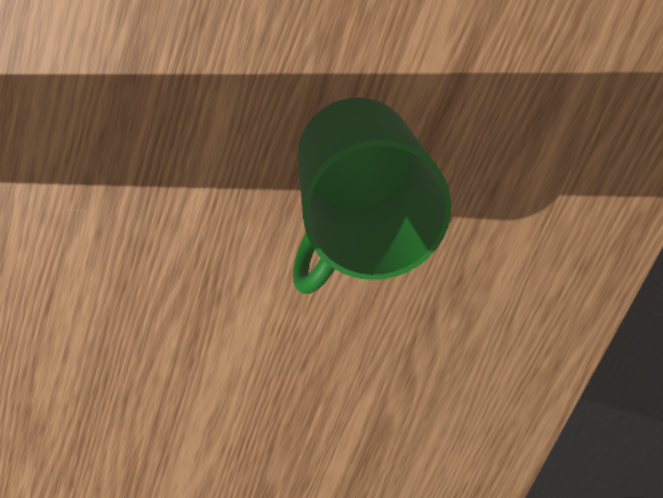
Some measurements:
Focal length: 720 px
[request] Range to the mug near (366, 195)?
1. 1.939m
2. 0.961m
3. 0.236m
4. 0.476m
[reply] 4. 0.476m
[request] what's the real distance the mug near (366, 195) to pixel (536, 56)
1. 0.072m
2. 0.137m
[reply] 2. 0.137m
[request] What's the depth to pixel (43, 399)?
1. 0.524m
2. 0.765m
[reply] 1. 0.524m
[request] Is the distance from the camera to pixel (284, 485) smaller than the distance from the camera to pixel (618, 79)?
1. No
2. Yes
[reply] 1. No
